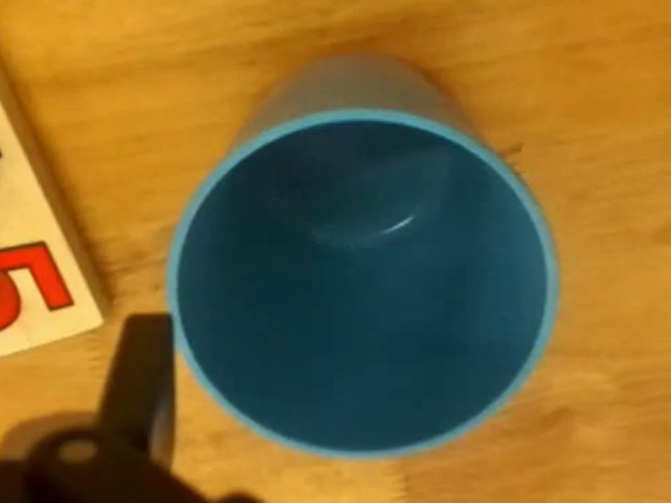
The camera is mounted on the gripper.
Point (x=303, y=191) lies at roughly 0.273 m from the camera.
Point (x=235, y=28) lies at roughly 0.261 m from the camera.
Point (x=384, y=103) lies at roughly 0.182 m from the camera.
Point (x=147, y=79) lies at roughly 0.267 m from the camera.
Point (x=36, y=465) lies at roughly 0.110 m from the camera.
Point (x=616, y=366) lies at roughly 0.303 m from the camera.
